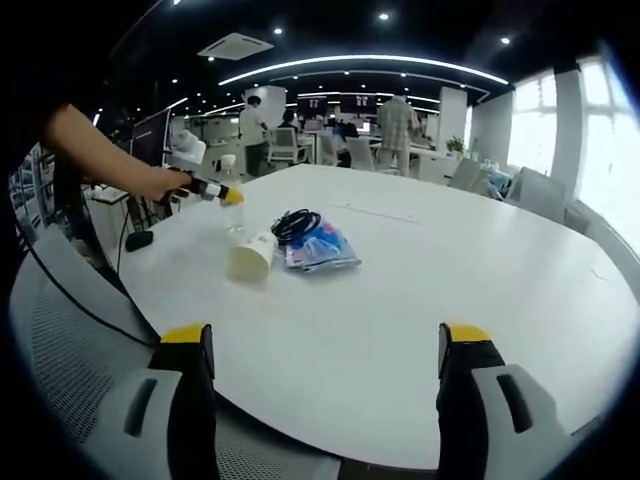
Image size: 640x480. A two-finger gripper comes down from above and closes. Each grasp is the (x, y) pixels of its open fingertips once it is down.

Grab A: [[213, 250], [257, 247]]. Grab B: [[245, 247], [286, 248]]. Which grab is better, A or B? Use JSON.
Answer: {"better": "B", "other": "finger_hits_object"}

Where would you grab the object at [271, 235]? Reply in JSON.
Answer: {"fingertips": [[227, 258], [276, 255]]}

